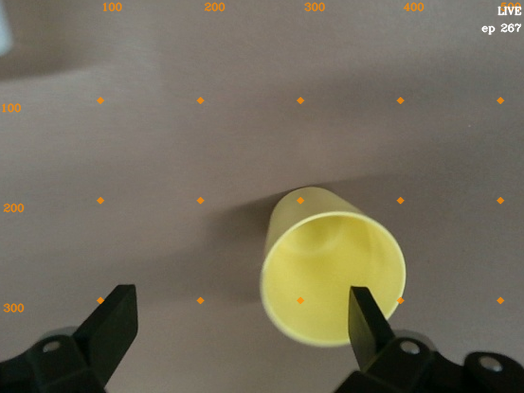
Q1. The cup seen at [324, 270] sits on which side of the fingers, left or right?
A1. right

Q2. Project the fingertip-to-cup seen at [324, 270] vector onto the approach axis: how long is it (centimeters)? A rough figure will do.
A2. 9 centimetres

